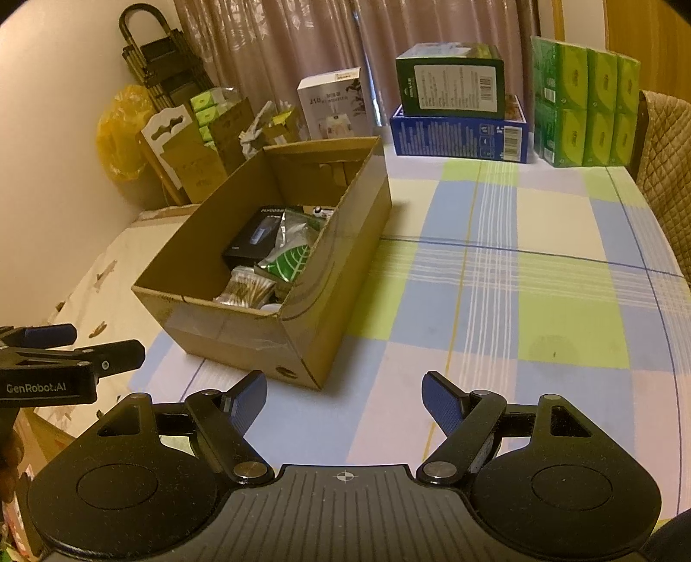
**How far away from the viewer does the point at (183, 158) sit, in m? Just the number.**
1.132

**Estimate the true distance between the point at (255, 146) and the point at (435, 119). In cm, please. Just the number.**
87.6

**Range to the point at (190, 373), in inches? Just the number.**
14.9

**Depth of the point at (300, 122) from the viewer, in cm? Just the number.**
120.8

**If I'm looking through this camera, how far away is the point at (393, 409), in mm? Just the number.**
306

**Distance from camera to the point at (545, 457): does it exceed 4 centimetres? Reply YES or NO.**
YES

